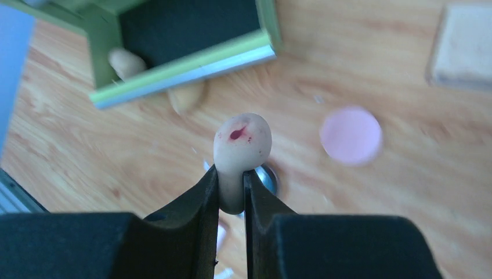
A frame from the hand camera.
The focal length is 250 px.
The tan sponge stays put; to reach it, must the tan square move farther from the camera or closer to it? closer
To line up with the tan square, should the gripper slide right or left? right
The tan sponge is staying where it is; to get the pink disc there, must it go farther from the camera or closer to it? closer
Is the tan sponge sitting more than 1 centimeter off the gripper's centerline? yes
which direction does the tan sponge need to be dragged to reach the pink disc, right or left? right
